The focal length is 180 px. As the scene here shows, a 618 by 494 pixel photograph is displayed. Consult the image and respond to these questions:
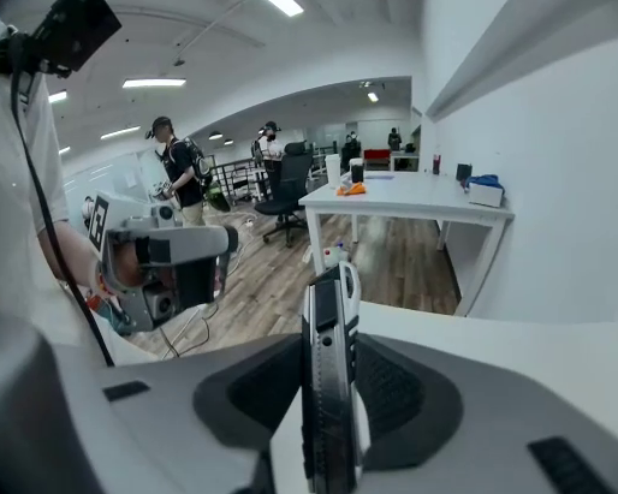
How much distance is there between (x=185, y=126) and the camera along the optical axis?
4.127 m

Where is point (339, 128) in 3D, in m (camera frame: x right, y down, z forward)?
(0.748, -3.094, 4.141)

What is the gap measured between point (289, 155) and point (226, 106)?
2.978 m

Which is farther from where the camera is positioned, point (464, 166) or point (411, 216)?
point (464, 166)

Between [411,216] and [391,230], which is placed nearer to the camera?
[411,216]

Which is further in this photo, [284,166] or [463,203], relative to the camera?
[284,166]

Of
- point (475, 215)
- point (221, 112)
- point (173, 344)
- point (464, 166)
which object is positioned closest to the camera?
point (475, 215)

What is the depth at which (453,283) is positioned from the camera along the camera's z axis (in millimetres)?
1130

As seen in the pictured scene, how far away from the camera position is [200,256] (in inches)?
5.68

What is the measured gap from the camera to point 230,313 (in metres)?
1.326

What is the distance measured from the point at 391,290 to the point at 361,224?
1.198m

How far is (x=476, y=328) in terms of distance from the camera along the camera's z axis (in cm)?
18.5

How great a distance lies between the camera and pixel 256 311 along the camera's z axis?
1308 mm

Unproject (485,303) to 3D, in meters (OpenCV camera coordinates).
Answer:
(0.851, 0.284, 0.632)

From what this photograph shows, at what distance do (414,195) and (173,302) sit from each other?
0.925 m

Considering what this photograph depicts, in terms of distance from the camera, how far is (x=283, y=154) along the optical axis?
2.199 meters

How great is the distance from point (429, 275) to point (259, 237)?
2.028 meters

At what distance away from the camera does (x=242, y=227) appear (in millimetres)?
2794

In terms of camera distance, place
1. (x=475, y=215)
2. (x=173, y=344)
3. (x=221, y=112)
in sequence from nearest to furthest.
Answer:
(x=475, y=215)
(x=173, y=344)
(x=221, y=112)

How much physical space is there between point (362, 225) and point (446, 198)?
5.181 ft

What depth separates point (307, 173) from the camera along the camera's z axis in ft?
6.492

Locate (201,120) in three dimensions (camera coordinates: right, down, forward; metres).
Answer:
(-2.882, -3.267, 3.848)

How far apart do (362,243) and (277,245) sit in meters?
0.984
